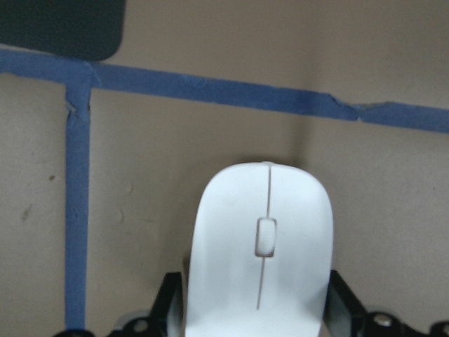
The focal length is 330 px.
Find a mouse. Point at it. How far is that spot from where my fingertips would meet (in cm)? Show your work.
Where the fingertips would meet: pixel (249, 286), depth ≈ 16.0 cm
Mouse: pixel (261, 256), depth ≈ 13.1 cm
Ahead = object depth - fingertip depth = 13.1 - 16.0 = -2.9 cm
Right of the fingertips ≈ 0.2 cm
Down from the fingertips ≈ -2.2 cm
Distance = √(ahead² + right² + down²) = √((-2.9)² + 0.2² + (-2.2)²) = 3.6 cm
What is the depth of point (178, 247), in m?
0.152
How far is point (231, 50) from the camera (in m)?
0.129
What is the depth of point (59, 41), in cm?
12.7
